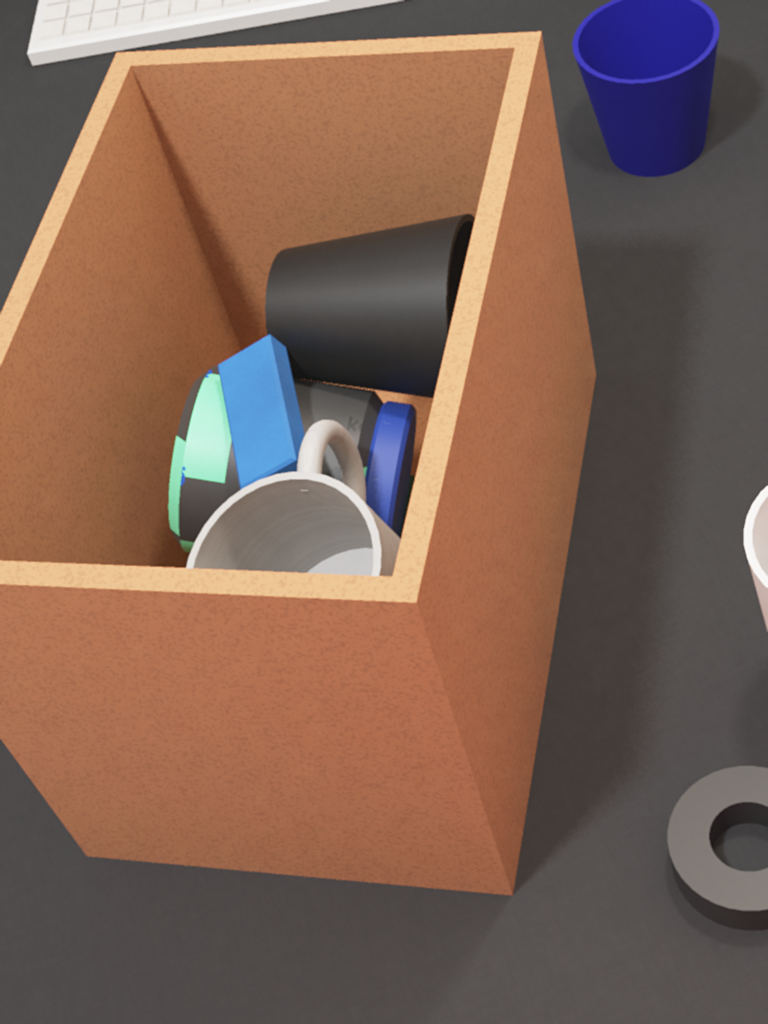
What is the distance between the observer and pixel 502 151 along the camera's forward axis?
0.696 meters

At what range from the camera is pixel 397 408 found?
0.770m

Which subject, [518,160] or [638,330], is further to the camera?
[638,330]

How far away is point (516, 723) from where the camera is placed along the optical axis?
73.0 cm

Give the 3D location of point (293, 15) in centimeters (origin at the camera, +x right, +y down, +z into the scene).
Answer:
(-6.1, -33.5, 115.6)

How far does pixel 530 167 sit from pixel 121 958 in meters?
0.387

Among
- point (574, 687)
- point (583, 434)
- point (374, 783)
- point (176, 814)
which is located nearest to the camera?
point (374, 783)

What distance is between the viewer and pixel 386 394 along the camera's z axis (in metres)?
0.926

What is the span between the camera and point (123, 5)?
46.62 inches

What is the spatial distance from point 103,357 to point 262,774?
0.679 ft

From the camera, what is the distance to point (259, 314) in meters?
0.906

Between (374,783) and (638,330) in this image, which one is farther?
(638,330)

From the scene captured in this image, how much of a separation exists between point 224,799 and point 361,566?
116 millimetres

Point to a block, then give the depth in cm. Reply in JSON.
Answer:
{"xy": [262, 411], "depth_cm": 73.2}

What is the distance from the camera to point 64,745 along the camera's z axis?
2.300 feet

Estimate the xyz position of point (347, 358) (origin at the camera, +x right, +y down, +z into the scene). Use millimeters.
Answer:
(-16, -67, 752)

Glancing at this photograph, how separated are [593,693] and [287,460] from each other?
18.8cm

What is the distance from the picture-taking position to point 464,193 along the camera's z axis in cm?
80.9
